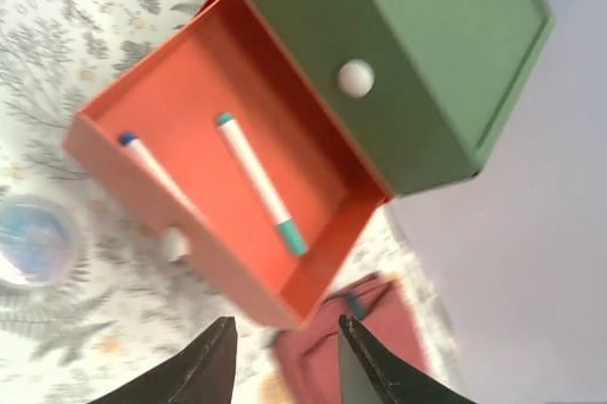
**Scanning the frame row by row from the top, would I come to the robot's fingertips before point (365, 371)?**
Yes.

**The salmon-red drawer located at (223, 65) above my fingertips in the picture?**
Yes.

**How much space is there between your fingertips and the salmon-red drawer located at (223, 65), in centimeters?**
27 centimeters from the fingertips.

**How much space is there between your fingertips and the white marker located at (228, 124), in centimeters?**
24 centimeters from the fingertips.

